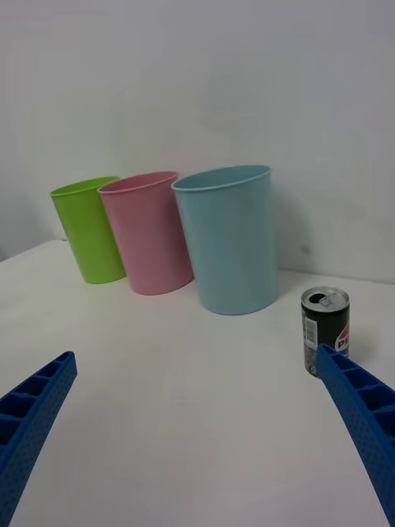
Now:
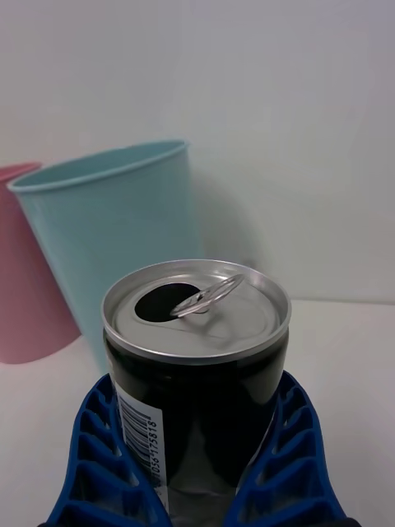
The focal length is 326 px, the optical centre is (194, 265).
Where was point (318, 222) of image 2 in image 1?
[356, 223]
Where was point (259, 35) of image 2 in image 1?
[324, 104]
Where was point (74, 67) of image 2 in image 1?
[206, 114]
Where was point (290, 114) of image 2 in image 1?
[341, 152]
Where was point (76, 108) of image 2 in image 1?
[203, 138]
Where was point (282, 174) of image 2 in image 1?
[334, 189]
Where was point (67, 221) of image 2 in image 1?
[204, 208]
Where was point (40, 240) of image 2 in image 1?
[185, 217]
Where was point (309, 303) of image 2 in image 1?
[346, 280]
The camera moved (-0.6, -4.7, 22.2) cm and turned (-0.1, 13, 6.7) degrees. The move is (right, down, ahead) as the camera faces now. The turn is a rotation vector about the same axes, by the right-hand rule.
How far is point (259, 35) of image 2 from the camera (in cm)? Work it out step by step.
Match in image 1: (324, 104)
Lens distortion: too large to triangulate
Depth ≈ 30.5 cm
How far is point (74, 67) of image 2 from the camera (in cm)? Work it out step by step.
Match in image 1: (206, 114)
Lens distortion: small
With the camera's turn undone = (206, 114) rotated by (0.1, -13, -6.7) degrees = (113, 114)
Disparity in y = 114 - 67 = 47 px
Pixels from centre = 114 - 265 = -151 px
Depth = (focal length * move down - pixels from centre * move ahead) / disparity = (326 * (-4.7) - (-151) * 22.2) / 47 = (-1532.2 - (-3352.2)) / 47 = 1820 / 47 = 38.7 cm
